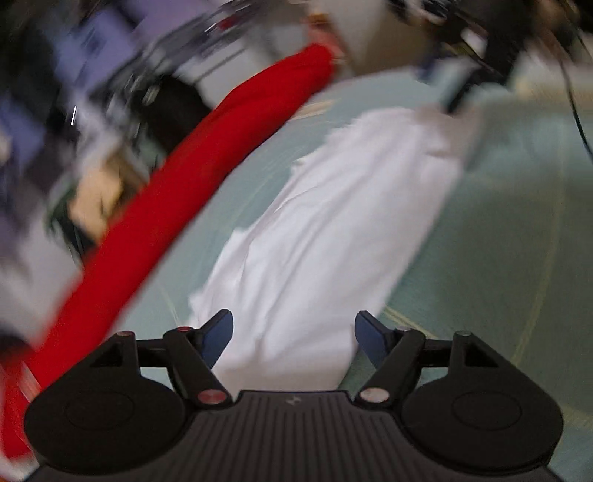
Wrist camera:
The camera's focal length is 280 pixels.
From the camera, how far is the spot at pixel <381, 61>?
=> about 1364 millimeters
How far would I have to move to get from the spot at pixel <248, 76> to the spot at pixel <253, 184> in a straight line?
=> about 2263 millimeters
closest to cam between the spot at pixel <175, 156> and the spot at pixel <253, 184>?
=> the spot at pixel <253, 184>
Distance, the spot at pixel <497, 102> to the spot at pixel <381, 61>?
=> about 1514 millimeters
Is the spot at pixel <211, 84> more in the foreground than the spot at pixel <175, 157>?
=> no
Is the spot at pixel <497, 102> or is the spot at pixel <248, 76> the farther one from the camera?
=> the spot at pixel <248, 76>
